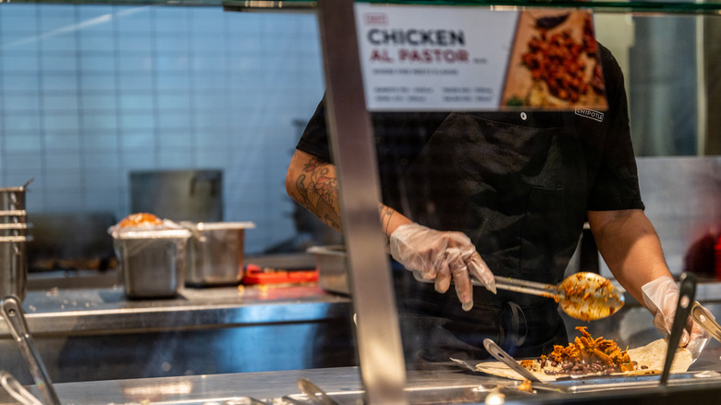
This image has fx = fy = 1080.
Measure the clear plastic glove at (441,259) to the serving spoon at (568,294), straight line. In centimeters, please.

~23.4 centimeters

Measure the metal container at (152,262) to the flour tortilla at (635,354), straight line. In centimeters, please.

~125.2 centimeters

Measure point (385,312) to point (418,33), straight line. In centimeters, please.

~31.3 centimeters

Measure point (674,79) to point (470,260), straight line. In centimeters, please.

~54.4 centimeters

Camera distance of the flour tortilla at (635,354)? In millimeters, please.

~1558 millimeters

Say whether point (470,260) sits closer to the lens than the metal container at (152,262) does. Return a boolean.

True

